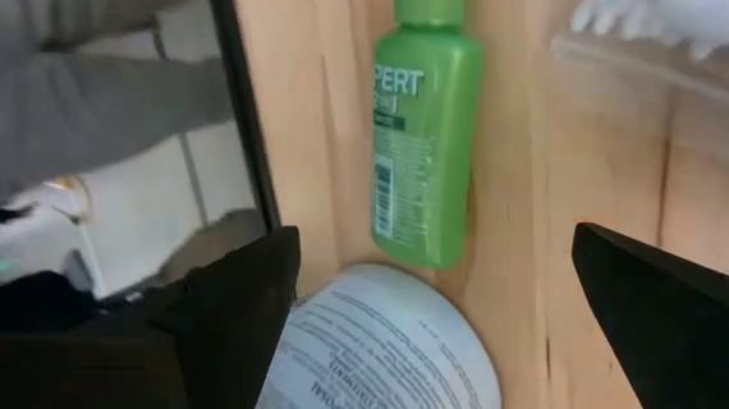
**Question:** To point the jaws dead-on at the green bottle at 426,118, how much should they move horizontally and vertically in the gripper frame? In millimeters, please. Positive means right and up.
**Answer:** [-5, 28]

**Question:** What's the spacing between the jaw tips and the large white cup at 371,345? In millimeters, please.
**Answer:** 71

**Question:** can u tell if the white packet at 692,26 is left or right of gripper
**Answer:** right

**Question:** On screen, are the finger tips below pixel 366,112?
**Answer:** yes

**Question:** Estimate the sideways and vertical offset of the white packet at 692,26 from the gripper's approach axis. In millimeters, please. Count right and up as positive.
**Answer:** [58, 55]

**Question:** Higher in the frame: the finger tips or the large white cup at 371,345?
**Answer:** the finger tips

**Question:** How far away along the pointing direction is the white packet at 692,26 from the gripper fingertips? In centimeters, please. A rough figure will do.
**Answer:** 1

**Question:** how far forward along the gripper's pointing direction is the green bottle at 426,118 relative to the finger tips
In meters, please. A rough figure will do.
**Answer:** 0.03

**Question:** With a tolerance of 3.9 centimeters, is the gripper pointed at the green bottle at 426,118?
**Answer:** yes

